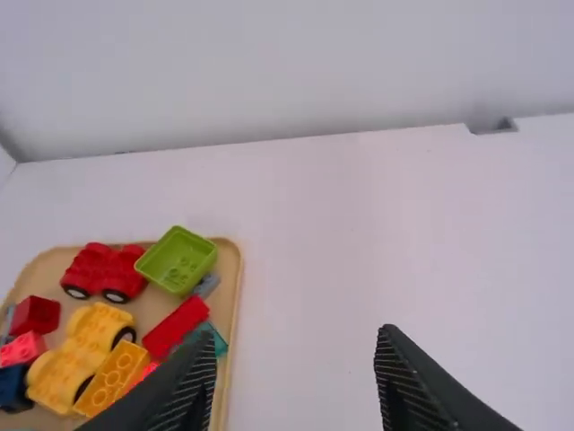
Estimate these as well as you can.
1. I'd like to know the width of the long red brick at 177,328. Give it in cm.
Somewhere near 2.3 centimetres.
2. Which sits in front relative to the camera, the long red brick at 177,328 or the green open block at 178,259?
The long red brick is closer to the camera.
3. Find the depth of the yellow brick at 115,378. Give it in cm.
Somewhere near 30.7 centimetres.
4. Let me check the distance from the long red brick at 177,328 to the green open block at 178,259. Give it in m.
About 0.079 metres.
